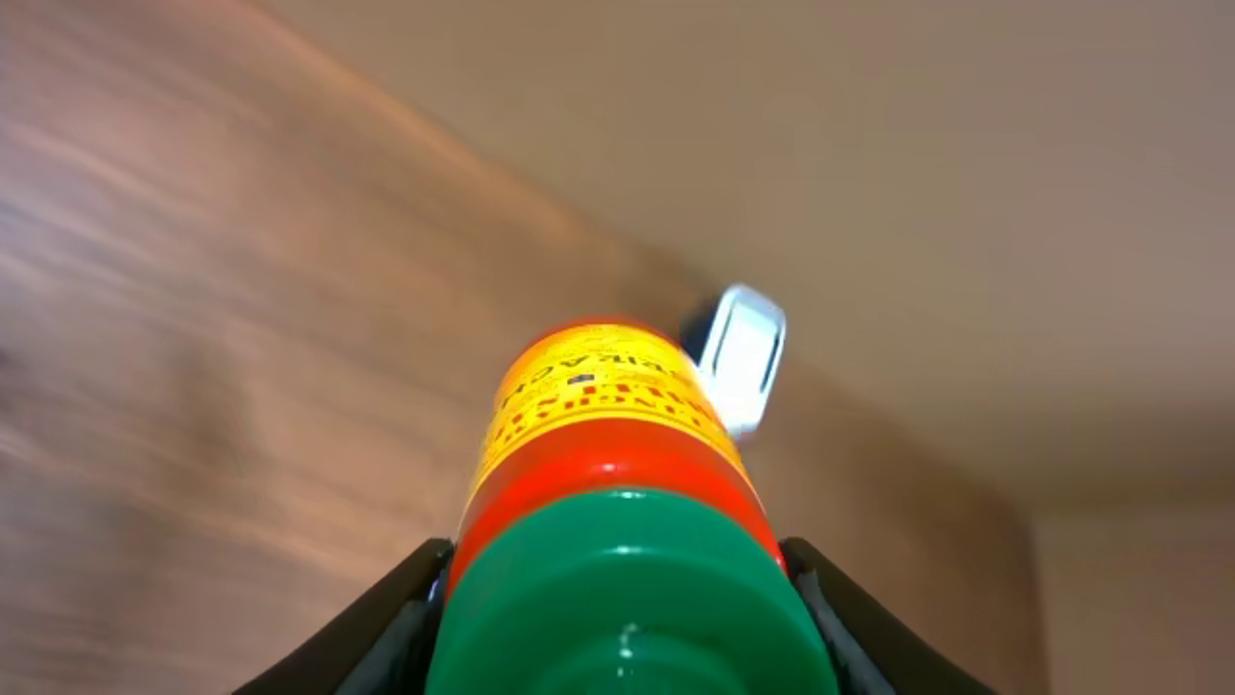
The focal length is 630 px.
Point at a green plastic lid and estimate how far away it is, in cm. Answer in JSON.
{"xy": [624, 597], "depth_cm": 6.3}
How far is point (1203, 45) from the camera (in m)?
0.373
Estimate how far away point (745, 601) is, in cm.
6.4
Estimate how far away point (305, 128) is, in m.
0.508
